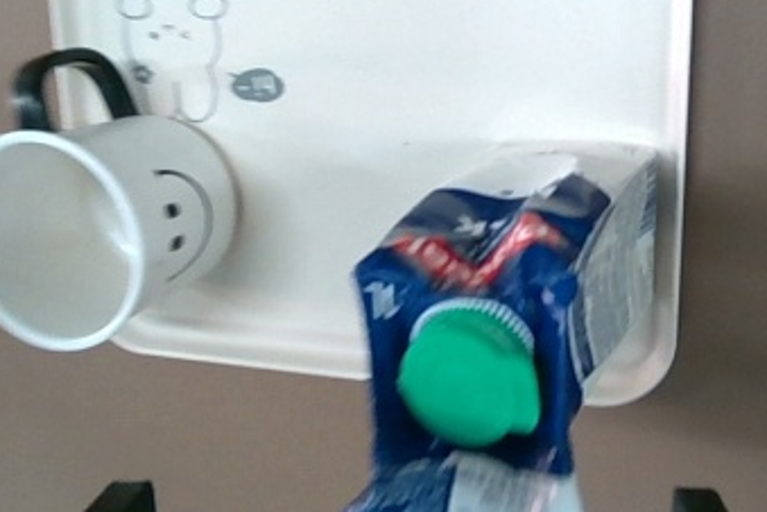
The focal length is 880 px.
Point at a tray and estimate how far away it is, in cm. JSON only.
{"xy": [356, 50], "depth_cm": 40.3}
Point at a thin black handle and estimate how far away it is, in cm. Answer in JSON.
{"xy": [30, 103], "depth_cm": 36.8}
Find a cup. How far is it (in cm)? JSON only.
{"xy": [75, 227], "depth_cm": 42.4}
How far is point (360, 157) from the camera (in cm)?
41.3
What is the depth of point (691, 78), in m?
0.369
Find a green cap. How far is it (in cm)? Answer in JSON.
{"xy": [467, 381], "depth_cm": 20.6}
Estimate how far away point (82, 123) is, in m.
0.442
